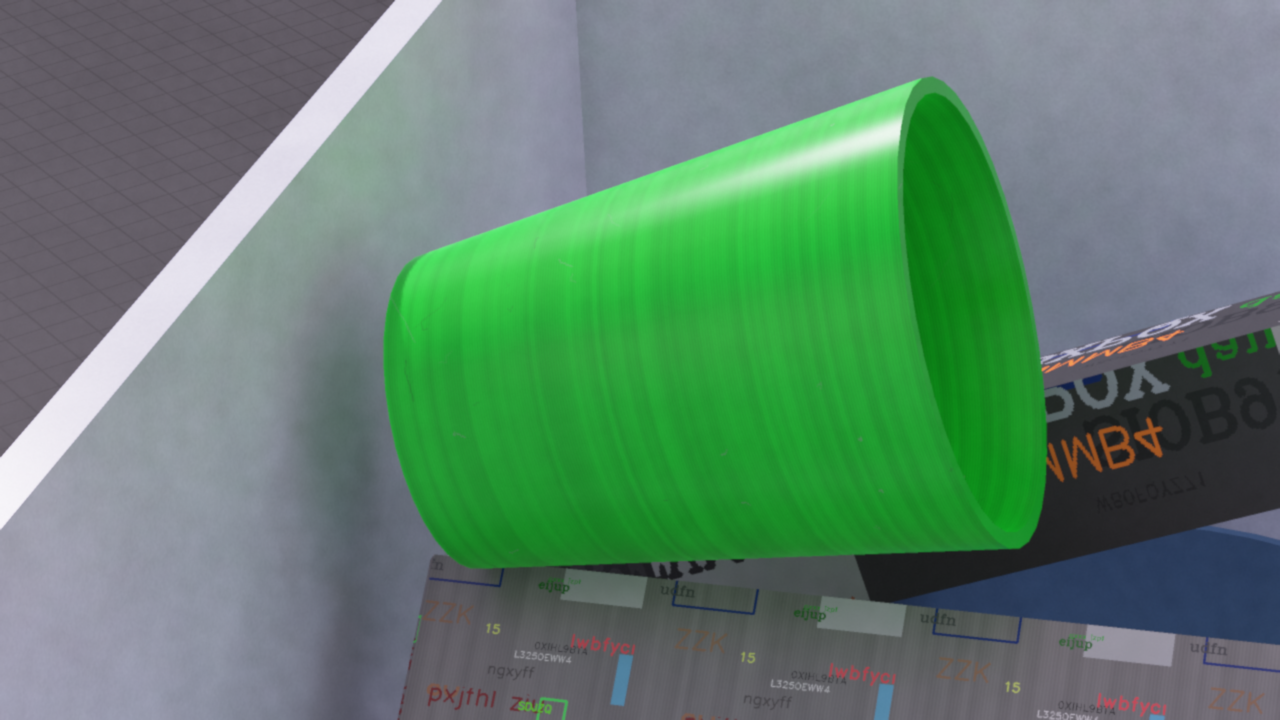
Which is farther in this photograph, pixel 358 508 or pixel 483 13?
pixel 483 13

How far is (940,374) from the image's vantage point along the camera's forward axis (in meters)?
0.702

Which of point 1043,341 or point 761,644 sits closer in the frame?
point 761,644

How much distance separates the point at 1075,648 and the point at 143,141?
19.92 inches

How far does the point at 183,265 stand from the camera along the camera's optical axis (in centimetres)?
63.8

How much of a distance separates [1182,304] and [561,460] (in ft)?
0.733

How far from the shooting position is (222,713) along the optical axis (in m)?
0.658

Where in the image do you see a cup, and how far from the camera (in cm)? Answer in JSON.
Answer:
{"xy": [734, 357], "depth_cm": 63.6}

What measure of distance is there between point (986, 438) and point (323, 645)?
0.135 metres

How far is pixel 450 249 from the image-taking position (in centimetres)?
68.4

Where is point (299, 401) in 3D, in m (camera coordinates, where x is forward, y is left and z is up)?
(0.682, 0.064, -0.008)

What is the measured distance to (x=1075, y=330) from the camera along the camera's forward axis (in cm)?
83.9

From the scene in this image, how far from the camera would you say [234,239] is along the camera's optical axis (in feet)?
2.121

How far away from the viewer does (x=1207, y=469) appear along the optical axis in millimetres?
713

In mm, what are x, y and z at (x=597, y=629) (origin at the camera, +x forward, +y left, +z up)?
(689, 8, -51)

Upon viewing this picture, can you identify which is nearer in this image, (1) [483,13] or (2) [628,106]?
(1) [483,13]

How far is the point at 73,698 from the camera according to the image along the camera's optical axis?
59.2 centimetres

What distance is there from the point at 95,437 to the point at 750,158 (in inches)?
5.28
